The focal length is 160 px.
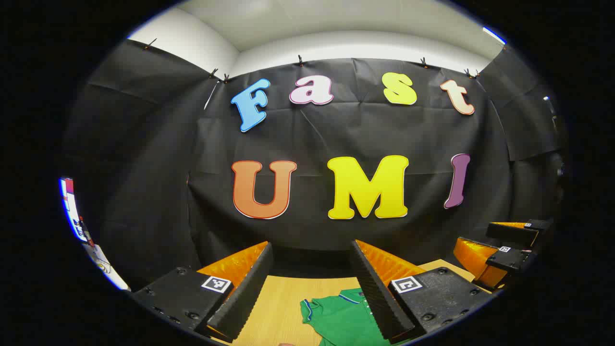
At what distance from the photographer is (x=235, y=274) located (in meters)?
0.08

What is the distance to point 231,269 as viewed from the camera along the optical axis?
0.276ft

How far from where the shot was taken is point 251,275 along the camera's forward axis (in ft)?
0.28
